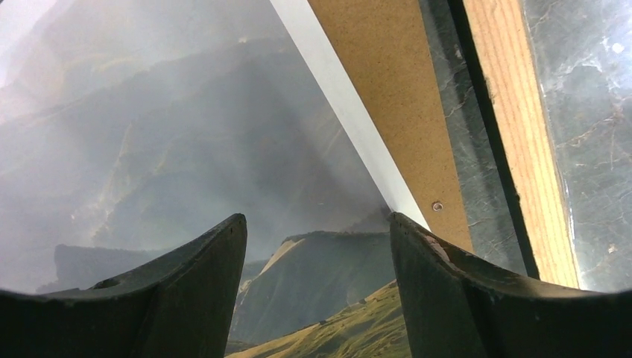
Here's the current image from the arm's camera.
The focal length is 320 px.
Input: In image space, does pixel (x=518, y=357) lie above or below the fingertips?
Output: below
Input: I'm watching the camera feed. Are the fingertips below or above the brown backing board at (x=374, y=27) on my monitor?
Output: below
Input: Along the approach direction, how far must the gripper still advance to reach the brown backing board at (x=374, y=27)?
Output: approx. 4.0 cm
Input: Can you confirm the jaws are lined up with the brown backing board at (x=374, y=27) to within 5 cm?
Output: no
